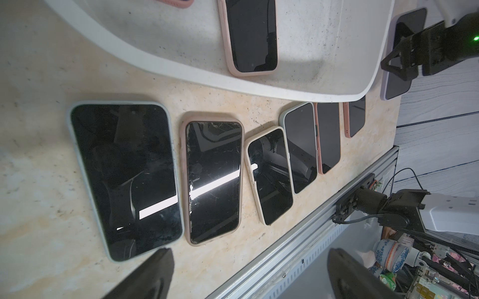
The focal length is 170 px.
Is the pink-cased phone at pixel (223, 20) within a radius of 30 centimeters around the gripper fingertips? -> yes
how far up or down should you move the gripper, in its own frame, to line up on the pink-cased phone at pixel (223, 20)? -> up 12.9 centimeters
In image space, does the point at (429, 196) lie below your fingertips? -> no
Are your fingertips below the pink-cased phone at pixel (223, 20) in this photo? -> yes
